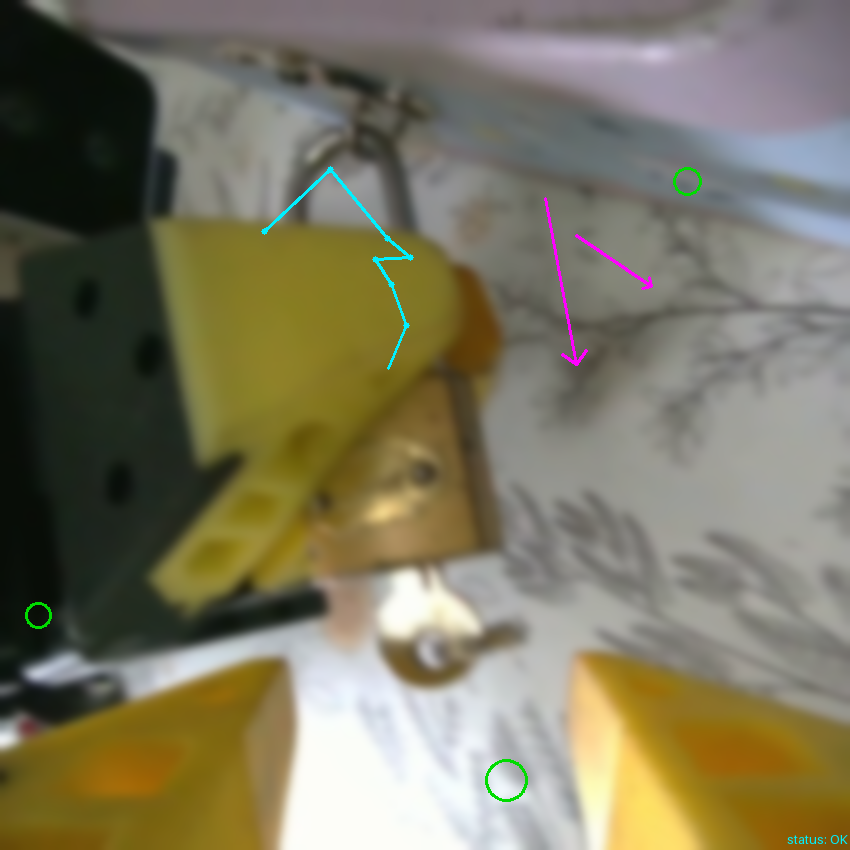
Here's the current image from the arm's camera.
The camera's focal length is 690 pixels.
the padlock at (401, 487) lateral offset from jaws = 0.004 meters to the left
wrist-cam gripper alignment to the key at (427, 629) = 0.000 meters to the left / 0.004 meters up
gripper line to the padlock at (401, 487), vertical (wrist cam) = 0.024 meters up
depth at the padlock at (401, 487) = 0.095 meters
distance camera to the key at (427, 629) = 0.098 meters
